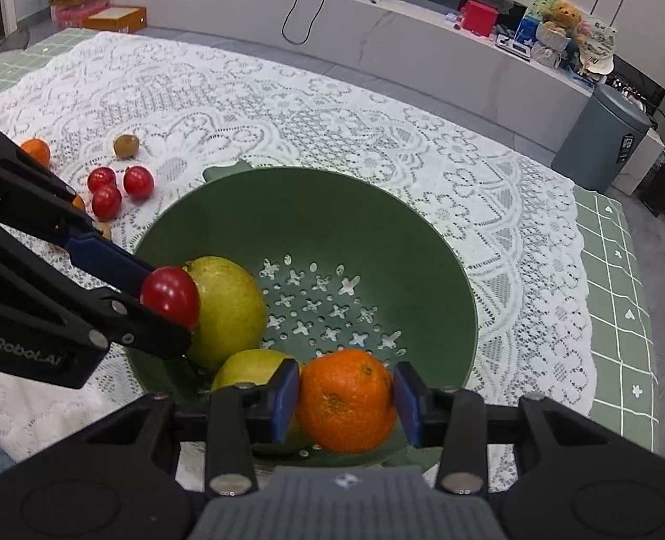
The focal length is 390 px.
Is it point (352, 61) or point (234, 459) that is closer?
point (234, 459)

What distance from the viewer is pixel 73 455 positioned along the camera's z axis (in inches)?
2.14

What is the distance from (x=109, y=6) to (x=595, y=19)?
2.40m

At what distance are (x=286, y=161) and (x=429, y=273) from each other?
0.710ft

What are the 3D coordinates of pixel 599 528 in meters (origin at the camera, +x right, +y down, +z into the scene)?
(0.037, 0.036, 0.036)

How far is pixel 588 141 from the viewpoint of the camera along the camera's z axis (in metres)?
1.14

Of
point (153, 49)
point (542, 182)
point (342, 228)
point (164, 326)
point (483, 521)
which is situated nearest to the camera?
point (483, 521)

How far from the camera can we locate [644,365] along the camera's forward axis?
1.018 ft

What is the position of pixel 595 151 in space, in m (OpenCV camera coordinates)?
(0.923, -0.425, 1.129)

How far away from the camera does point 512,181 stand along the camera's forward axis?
45.4 cm

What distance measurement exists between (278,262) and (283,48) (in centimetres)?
155.6

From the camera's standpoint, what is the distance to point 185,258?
248 mm

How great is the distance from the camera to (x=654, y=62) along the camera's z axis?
1.10 meters

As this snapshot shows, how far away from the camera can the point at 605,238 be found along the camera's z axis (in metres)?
0.43

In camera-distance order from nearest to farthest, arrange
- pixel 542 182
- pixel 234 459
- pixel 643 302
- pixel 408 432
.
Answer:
pixel 234 459 < pixel 408 432 < pixel 643 302 < pixel 542 182

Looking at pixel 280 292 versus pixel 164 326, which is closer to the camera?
pixel 164 326

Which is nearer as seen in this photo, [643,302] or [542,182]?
[643,302]

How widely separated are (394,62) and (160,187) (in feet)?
4.49

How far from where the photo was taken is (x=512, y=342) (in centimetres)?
30.6

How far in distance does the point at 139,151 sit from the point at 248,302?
0.866ft

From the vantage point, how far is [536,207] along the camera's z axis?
1.425 feet

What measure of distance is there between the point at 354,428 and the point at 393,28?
1.55m

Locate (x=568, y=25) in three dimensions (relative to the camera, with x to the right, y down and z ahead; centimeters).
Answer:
(93.8, -99.9, 115.1)
